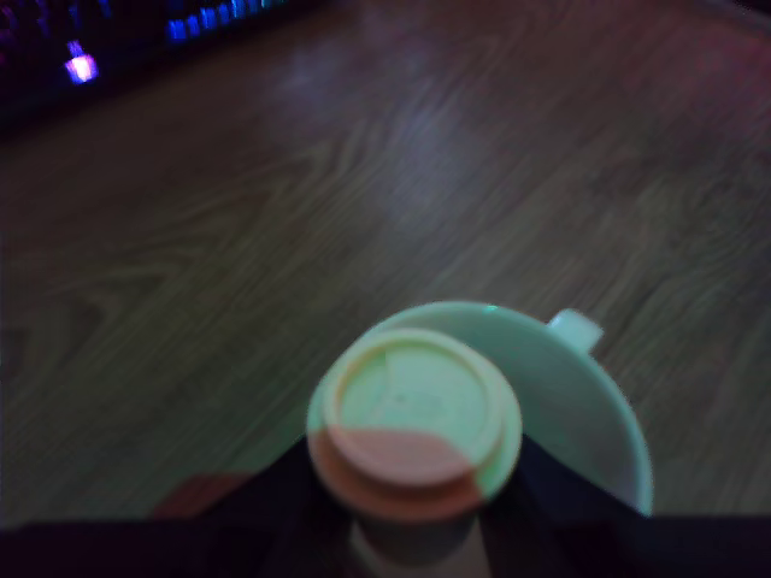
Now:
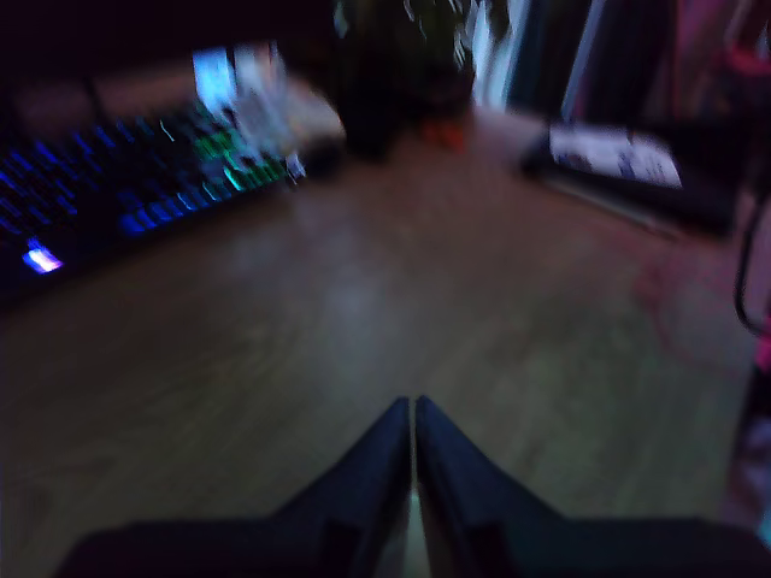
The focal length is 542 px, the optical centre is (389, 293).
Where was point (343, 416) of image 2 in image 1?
[415, 243]
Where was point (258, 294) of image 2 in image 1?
[318, 111]
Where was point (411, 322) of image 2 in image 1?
[496, 146]
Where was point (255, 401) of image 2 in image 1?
[316, 224]
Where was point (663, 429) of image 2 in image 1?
out of view
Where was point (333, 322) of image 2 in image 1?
[404, 143]
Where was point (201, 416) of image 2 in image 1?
[257, 235]
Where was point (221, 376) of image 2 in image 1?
[278, 196]
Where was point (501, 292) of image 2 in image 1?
[608, 115]
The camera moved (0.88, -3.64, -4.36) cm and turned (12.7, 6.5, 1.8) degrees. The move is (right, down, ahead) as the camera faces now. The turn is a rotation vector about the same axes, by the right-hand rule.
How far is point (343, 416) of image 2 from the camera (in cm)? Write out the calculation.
Match in image 1: (415, 243)
Lens distortion: small
Corrected for the turn = (415, 243) rotated by (-12.7, -6.5, -1.8) degrees = (353, 364)
Shift in y = 364 - 416 = -52 px
Pixels from centre = 364 - 293 = 71 px
Depth = (focal length · move down - pixels from centre · move ahead) / shift = (542 · (-3.64) - 71 · (-4.36)) / (-52) = (-1972.88 - (-309.56)) / (-52) = -1663.32 / (-52) = 32.0 cm
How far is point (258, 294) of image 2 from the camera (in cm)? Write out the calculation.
Match in image 1: (318, 111)
Lens distortion: small
Corrected for the turn = (318, 111) rotated by (-12.7, -6.5, -1.8) degrees = (255, 238)
Shift in y = 238 - 294 = -56 px
Pixels from centre = 238 - 293 = -55 px
Depth = (focal length · move down - pixels from centre · move ahead) / shift = (542 · (-3.64) - (-55) · (-4.36)) / (-56) = (-1972.88 - 239.8) / (-56) = -2212.68 / (-56) = 39.5 cm
